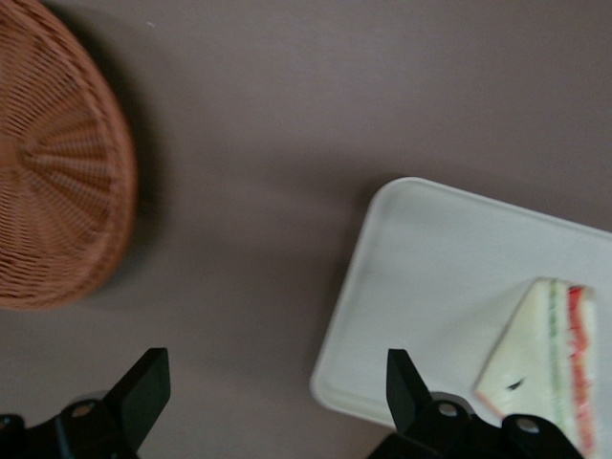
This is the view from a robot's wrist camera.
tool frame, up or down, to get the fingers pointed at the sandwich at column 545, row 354 down
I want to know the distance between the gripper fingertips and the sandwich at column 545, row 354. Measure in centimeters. 33 centimeters
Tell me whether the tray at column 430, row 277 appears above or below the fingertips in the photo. above
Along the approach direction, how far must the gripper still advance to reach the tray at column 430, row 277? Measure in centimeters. 19 centimeters
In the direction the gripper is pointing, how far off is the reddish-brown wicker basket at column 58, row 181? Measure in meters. 0.20 meters
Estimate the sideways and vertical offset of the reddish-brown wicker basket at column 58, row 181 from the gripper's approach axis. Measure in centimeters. 23 centimeters to the left, 7 centimeters up
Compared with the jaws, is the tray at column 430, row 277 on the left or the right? right
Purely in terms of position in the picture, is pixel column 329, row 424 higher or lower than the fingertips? lower
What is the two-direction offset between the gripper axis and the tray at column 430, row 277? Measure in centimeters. 13 centimeters to the right, 2 centimeters down
